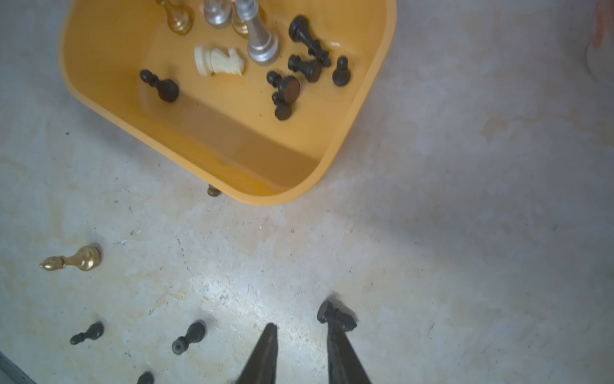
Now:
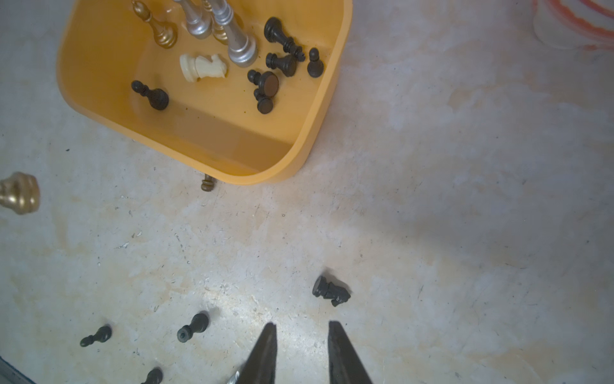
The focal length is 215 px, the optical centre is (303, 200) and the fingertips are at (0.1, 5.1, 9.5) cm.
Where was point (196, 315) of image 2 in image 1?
[192, 324]
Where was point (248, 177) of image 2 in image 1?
[262, 198]
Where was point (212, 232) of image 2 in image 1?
[216, 239]
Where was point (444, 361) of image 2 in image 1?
out of view
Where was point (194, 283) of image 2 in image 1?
[193, 290]
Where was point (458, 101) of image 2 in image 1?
[493, 131]
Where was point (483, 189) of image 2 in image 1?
[510, 230]
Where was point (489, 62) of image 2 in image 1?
[531, 92]
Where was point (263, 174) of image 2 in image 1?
[280, 196]
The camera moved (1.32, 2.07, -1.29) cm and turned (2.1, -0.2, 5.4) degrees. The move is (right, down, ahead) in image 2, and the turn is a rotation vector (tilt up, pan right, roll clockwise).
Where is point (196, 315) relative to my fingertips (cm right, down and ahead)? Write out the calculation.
Same point in image 1: (192, 324)
Lens distortion: small
With the camera's turn undone = (192, 324) rotated by (-2.1, 0.2, -5.4) degrees = (203, 345)
Disparity in y = 345 − 315 = 30 px
Pixels from centre = 345 − 200 = 145 px
Depth = (focal length × move down − pixels from centre × move ahead) ÷ disparity = (215 × 2.07 − 145 × (-1.29)) ÷ 30 = (445.05 − (-187.05)) ÷ 30 = 632.1 ÷ 30 = 21.1 cm
Right of the camera ≈ -10.5 cm
Down from the camera ≈ 10.4 cm
From the fingertips = (right, down, depth) − fingertips = (-10.5, 10.4, 21.1) − (0.1, 5.1, 9.5) = (-10.6, 5.3, 11.6) cm
Is that point where the fingertips would close? no
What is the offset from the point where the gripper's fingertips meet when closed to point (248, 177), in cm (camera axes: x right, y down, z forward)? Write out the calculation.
Same point in image 1: (262, 198)
Lens distortion: small
With the camera's turn undone = (262, 198) rotated by (-2.1, 0.2, -5.4) degrees = (263, 210)
Disparity in y = 210 − 177 = 33 px
Pixels from centre = 210 − 200 = 10 px
Depth = (focal length × move down − pixels from centre × move ahead) ÷ disparity = (215 × 2.07 − 10 × (-1.29)) ÷ 33 = (445.05 − (-12.9)) ÷ 33 = 457.95 ÷ 33 = 13.9 cm
Right of the camera = (x − centre x) × depth ÷ focal length = (248 − 303) × 13.9 ÷ 215 = -3.6 cm
Down from the camera = (y − centre y) × depth ÷ focal length = (177 − 200) × 13.9 ÷ 215 = -1.5 cm
From the fingertips = (right, down, depth) − fingertips = (-3.6, -1.5, 13.9) − (0.1, 5.1, 9.5) = (-3.7, -6.6, 4.4) cm
Is that point where the fingertips would close? no
